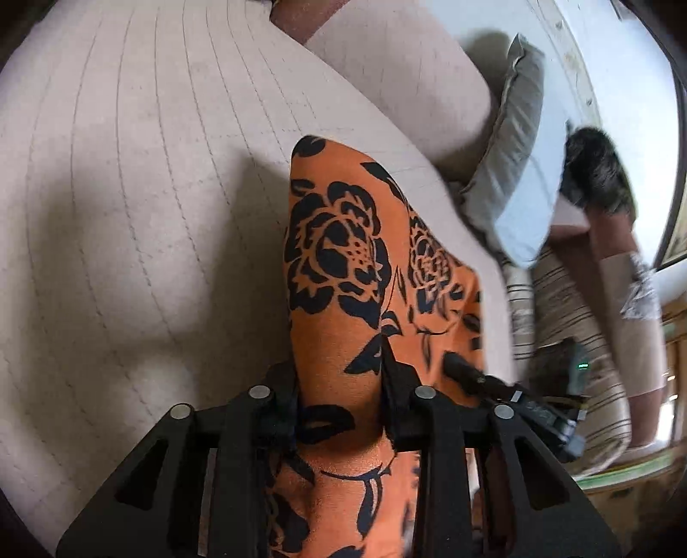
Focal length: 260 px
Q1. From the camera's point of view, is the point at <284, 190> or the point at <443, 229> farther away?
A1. point at <443, 229>

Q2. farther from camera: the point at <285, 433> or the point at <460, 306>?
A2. point at <460, 306>

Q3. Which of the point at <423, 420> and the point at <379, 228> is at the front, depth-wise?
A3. point at <423, 420>

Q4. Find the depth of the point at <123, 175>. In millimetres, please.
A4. 110

